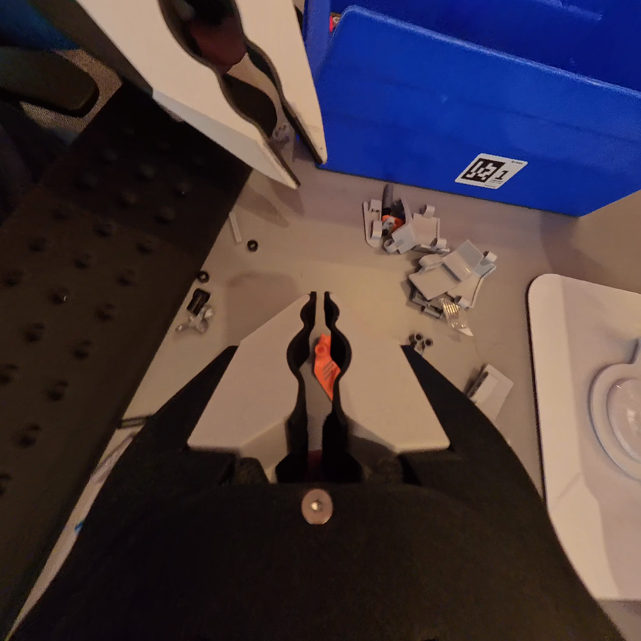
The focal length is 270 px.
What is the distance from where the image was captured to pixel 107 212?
160 millimetres

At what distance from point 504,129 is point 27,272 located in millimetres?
294

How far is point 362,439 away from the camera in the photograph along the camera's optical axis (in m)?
0.07

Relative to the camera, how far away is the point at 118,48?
0.10m

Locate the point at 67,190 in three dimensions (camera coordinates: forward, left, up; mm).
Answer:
(158, 149, 76)

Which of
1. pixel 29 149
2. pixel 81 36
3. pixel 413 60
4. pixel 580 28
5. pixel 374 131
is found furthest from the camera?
pixel 580 28

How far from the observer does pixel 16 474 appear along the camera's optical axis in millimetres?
123

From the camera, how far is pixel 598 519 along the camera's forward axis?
186mm

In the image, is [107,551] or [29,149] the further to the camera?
[29,149]

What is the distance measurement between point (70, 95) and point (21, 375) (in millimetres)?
442

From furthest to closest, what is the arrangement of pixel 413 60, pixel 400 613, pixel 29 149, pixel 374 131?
1. pixel 29 149
2. pixel 374 131
3. pixel 413 60
4. pixel 400 613

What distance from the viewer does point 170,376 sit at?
16.3cm

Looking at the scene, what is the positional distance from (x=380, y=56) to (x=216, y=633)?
0.681ft

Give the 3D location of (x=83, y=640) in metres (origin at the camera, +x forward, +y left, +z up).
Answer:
(0.036, 0.032, -0.043)

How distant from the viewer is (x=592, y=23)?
10.48 inches

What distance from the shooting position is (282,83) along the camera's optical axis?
0.349 feet

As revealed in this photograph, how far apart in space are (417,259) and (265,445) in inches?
7.69

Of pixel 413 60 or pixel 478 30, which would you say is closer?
pixel 413 60

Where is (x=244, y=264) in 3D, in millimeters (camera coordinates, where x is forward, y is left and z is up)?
(189, 54, 39)

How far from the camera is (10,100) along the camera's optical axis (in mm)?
366

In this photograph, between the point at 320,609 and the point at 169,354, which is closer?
the point at 320,609

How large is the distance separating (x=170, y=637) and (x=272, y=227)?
19.9 centimetres

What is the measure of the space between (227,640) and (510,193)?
0.31 metres
